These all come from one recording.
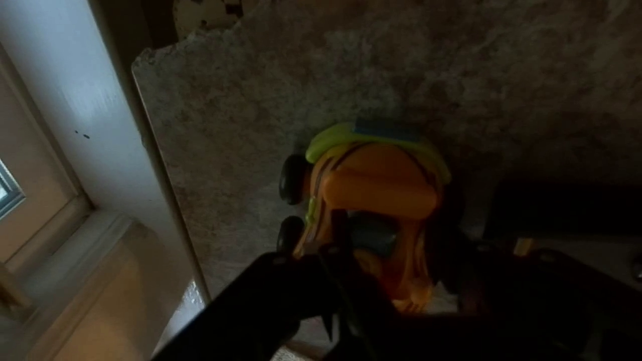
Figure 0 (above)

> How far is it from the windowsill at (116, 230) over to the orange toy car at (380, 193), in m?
About 0.293 m.
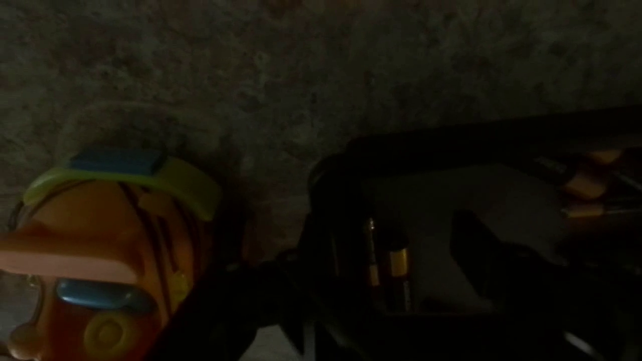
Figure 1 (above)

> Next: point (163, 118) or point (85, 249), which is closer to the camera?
Point (85, 249).
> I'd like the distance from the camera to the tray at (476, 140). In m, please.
About 0.135 m.
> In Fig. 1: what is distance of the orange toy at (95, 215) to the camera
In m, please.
About 0.123 m.
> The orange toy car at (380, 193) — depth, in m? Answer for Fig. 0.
About 0.153 m.
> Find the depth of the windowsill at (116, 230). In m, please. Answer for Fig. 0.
About 0.345 m.
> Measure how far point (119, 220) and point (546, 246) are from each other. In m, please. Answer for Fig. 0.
About 0.352 m.
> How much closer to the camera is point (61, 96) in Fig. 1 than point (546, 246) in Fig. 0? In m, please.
0.061 m.
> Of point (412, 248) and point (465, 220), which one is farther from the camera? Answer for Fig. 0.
Point (465, 220).
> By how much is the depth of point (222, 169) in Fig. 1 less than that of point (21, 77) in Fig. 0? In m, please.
0.114 m.
